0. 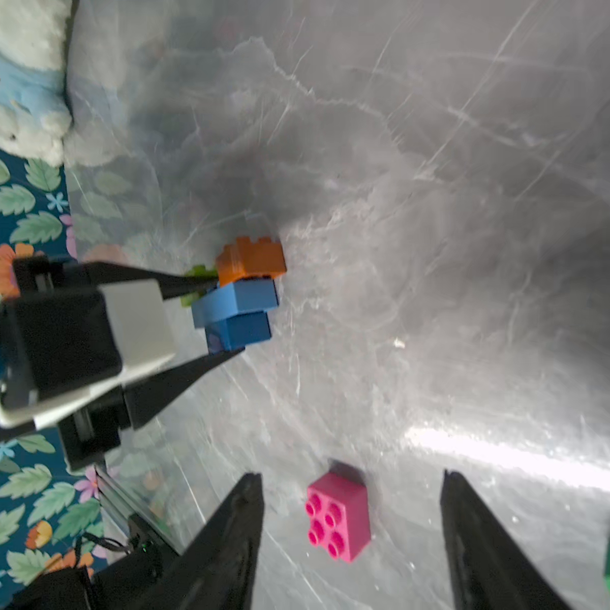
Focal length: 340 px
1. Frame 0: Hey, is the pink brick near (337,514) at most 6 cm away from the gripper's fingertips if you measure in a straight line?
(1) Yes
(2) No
(2) No
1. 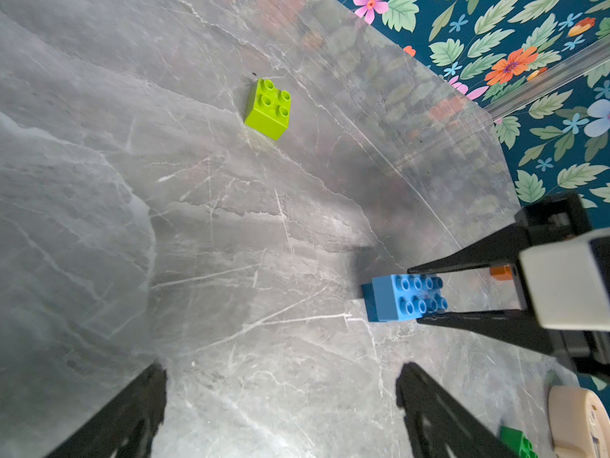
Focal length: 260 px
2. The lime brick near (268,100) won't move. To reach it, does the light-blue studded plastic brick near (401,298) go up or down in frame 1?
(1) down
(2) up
(2) up
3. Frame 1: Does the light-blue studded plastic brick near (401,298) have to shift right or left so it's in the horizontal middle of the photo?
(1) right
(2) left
(2) left
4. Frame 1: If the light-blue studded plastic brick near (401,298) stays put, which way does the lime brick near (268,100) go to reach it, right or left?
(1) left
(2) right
(2) right
